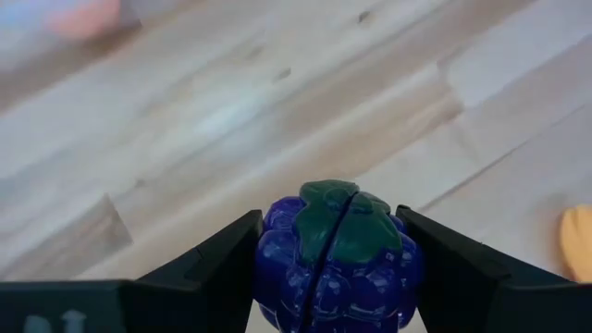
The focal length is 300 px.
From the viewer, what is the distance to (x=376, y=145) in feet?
0.732

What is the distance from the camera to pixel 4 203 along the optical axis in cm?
21.8

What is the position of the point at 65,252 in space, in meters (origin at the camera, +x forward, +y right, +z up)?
(0.216, -0.170, -0.060)

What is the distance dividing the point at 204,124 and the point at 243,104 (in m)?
0.033

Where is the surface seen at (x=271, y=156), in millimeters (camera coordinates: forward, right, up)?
(222, -20, 10)

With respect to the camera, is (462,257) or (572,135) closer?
(462,257)

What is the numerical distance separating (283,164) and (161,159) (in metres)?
0.090

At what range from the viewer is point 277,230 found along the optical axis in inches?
3.23

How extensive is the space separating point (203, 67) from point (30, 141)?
139 millimetres

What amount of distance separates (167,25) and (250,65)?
0.232ft

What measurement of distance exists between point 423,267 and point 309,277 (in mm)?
32

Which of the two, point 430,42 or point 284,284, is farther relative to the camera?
point 430,42

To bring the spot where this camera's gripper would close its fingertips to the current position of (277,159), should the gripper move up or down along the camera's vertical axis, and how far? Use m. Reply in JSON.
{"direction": "up", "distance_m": 0.027}

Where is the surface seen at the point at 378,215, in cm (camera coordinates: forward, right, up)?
(8.3, 2.2, -1.3)

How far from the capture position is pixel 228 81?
0.225m

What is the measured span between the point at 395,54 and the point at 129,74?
0.203 meters

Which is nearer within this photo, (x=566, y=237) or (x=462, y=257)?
(x=462, y=257)

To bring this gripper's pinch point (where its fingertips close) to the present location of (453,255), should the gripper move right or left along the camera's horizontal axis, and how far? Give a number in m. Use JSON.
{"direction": "right", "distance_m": 0.026}

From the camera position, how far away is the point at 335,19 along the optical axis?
229 millimetres

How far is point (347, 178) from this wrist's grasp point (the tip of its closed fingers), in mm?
115

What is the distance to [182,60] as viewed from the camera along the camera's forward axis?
226 mm

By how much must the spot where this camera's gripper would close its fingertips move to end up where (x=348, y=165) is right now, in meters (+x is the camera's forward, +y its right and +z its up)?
(0.113, 0.026, 0.023)

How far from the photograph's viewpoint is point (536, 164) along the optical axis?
8.79 inches

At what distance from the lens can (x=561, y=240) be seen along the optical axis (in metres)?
0.213

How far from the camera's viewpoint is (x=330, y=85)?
22.6cm
